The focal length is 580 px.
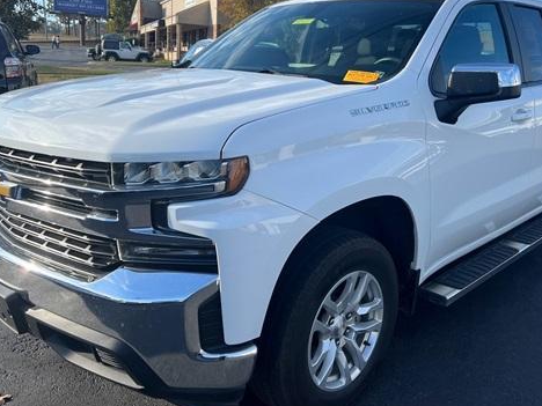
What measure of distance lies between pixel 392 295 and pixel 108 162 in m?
1.52

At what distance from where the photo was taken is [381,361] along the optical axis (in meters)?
3.14

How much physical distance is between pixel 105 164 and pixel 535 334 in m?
2.77

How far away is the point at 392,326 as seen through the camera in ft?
9.51

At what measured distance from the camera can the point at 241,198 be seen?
81.9 inches

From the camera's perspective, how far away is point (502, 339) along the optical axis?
11.3ft

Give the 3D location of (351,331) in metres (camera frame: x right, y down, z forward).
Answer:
(0.37, 0.60, 2.70)

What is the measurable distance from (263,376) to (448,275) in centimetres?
144

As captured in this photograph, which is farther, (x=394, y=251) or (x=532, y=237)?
(x=532, y=237)

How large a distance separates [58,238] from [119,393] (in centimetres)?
99

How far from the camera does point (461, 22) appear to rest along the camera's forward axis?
3288mm

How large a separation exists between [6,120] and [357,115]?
151cm

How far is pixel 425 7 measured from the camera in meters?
3.25

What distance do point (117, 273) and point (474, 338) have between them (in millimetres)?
2269

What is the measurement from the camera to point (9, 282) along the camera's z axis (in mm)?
2513

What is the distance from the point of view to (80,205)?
2207mm

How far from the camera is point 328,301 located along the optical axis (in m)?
2.53

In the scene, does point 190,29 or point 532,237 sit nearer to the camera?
point 532,237

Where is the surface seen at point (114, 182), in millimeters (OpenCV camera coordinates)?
(-548, -74, 2076)

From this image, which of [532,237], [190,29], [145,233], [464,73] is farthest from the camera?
[190,29]

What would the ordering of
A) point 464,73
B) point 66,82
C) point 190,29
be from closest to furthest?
point 464,73, point 66,82, point 190,29

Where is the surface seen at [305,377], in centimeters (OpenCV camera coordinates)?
(14, 72, 242)

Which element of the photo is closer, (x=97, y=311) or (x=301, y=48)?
(x=97, y=311)
